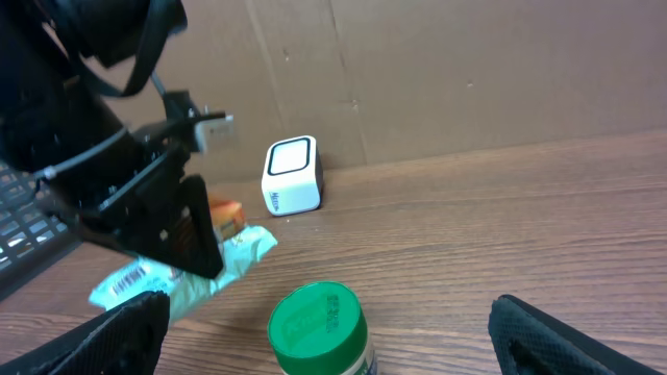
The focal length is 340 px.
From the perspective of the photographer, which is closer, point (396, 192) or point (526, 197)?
point (526, 197)

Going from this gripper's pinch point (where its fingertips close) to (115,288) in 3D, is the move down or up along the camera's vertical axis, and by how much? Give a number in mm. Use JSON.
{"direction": "down", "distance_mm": 35}

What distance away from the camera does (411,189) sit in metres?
0.518

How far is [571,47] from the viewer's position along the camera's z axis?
1.552 feet

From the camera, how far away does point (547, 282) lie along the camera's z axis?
0.302 m

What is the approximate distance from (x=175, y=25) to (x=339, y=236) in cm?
31.9

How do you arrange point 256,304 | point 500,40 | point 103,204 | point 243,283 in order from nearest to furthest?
point 103,204, point 256,304, point 243,283, point 500,40

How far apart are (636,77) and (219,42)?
0.660 metres

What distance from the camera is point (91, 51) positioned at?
0.604ft

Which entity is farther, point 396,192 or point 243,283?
point 396,192

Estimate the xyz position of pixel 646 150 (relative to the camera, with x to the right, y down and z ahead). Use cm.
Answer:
(42.1, -4.8, 44.5)

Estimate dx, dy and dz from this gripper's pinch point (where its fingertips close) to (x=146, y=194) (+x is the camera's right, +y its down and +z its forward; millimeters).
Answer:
(-107, -30, 101)

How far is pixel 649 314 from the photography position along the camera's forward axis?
0.254 metres

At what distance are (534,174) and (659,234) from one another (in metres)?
0.162

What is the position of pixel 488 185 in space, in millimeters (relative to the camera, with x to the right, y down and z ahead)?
(220, -1, 470)

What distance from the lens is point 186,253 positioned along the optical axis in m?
0.228

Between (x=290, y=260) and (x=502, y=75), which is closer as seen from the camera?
(x=290, y=260)

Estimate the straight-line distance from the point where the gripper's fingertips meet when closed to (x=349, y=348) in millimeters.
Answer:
94

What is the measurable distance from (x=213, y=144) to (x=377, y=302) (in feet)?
0.704

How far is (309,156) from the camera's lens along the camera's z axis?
55.0cm

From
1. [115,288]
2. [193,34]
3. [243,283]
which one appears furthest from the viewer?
[193,34]

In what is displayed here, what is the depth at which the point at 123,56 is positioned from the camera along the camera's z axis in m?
0.195

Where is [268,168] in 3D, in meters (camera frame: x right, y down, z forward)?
(-0.102, -0.030, 0.557)

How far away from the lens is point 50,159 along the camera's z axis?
0.595ft

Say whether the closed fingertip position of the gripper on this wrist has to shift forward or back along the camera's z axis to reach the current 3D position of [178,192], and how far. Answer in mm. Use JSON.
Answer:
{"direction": "forward", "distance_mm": 126}

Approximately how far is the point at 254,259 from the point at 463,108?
17.24 inches

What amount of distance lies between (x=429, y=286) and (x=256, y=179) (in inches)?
19.02
